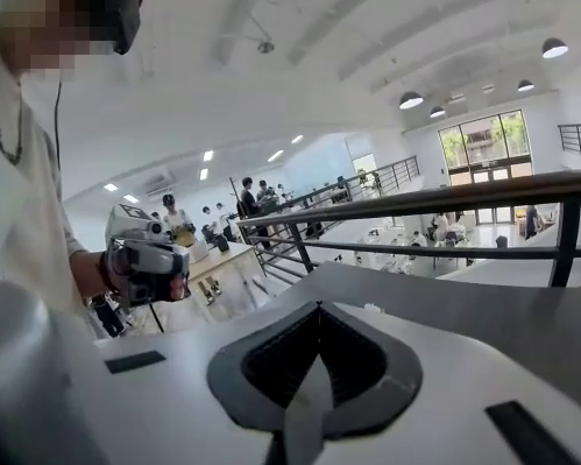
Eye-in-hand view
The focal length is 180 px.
Input: The surface at <196, 191>: more than 3 metres from the lens or not? Answer yes or no.
Output: yes
Input: From the camera, how far is the surface at <448, 147>? Round it.
Output: about 4.1 metres
Input: hey which is further back, the surface at <409, 183> or the surface at <311, 132>
Output: the surface at <409, 183>
Input: Please compute the straight-line distance between the surface at <448, 147> and the surface at <211, 115>. Round it.
Output: about 6.8 metres
Input: What is the distance between the camera and the surface at <389, 201>? Round it.
Output: about 0.6 metres
Input: Camera distance of the surface at <211, 115>? Round it.
Output: about 2.2 metres
Input: Please compute the straight-line distance between the surface at <389, 201> and the surface at <338, 112>. Round it.
Output: about 3.9 metres
